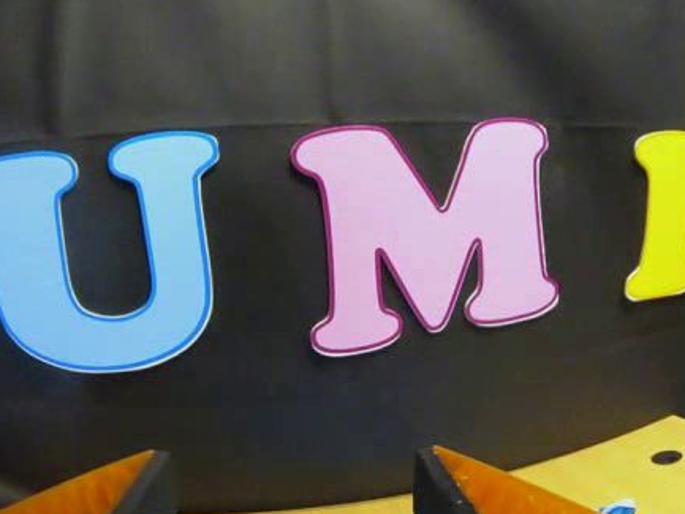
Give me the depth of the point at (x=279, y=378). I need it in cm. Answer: about 62.6 centimetres
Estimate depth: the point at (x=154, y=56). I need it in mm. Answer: about 557 millimetres
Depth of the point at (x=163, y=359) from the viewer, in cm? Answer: about 58.9 centimetres
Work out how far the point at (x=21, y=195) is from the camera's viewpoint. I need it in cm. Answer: about 52.6 centimetres
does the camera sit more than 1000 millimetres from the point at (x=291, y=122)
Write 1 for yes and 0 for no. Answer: 0
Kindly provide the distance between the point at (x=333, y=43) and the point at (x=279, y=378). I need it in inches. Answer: about 19.6 inches
